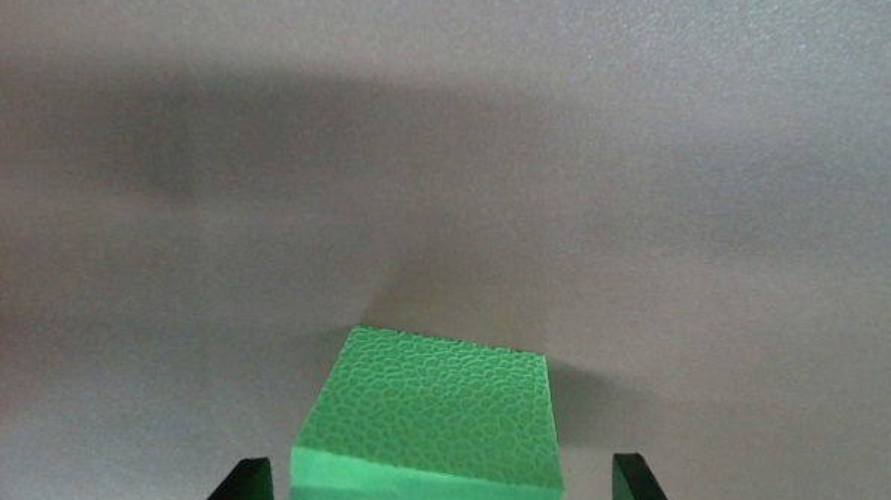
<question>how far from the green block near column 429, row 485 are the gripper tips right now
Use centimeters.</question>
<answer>about 4cm</answer>
